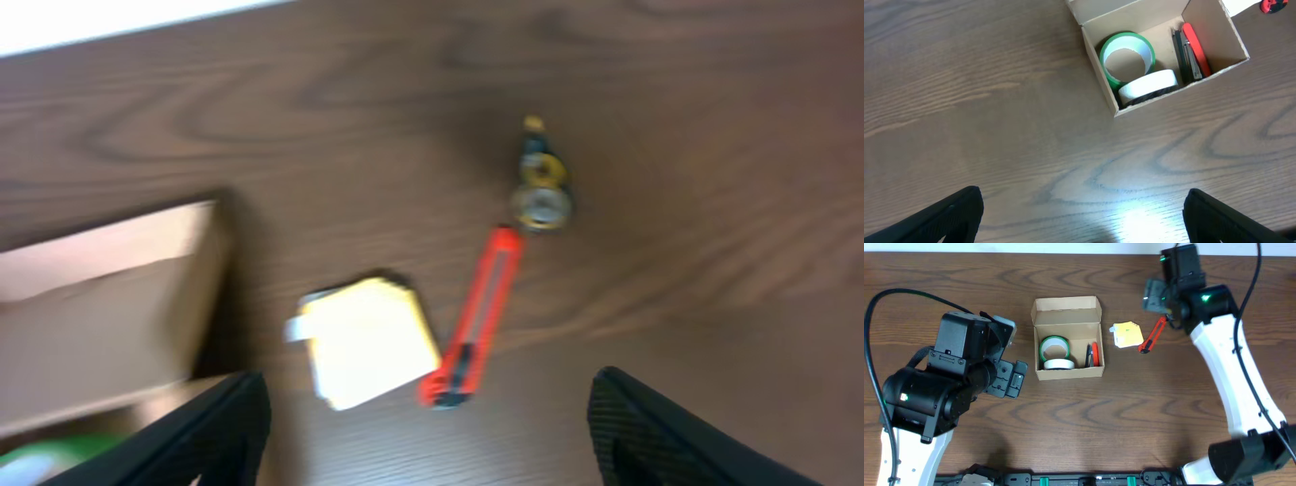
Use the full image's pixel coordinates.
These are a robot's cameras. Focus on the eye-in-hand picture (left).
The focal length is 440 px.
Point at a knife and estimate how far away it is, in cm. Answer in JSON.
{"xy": [476, 317], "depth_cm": 34.0}
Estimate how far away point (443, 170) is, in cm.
37.0
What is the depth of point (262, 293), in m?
0.355
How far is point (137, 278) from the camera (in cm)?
34.0
